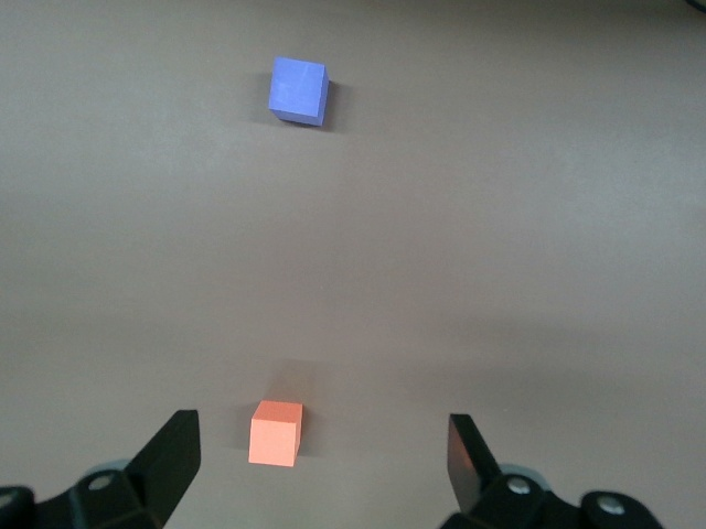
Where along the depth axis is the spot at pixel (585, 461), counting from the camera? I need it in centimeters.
62.8 centimeters
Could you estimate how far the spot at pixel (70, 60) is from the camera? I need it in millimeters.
557 millimeters
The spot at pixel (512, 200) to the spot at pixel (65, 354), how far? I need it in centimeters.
67.0 centimeters
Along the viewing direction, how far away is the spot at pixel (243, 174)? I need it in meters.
0.576 meters
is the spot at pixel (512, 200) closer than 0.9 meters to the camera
yes
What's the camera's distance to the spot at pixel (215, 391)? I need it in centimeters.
61.9 centimeters
